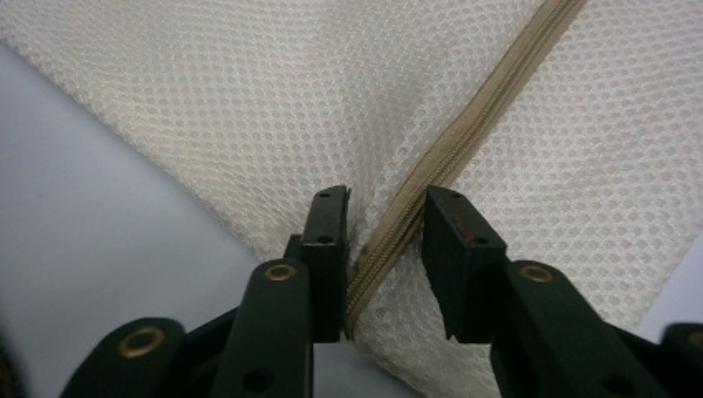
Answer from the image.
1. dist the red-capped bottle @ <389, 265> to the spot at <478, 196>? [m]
Not found
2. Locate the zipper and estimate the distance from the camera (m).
<465, 150>, 0.102m
